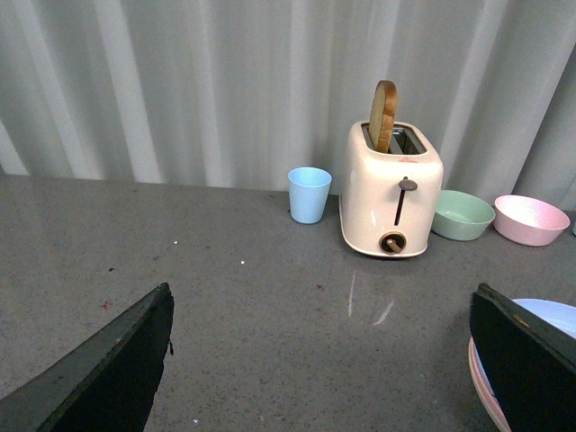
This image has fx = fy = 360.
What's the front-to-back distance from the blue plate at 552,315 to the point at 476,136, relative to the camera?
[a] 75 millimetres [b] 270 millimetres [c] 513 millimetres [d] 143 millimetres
b
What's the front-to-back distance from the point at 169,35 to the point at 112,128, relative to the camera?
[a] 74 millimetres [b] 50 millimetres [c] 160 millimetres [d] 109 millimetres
d
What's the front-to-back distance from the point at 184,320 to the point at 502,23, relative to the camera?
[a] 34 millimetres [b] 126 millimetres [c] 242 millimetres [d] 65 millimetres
b
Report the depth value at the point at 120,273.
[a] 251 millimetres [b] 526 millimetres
b
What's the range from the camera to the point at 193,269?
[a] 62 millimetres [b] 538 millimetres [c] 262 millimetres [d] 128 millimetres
b
